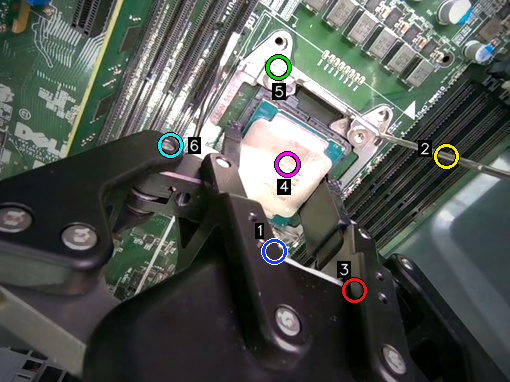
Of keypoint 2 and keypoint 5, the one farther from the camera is keypoint 5.
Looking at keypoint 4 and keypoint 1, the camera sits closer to keypoint 1.
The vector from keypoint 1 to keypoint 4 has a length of 7.1 cm.
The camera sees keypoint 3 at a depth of 8.7 cm.
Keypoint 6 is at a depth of 10.6 cm.
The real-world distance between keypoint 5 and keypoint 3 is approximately 9.0 cm.
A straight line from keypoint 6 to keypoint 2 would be 9.4 cm long.
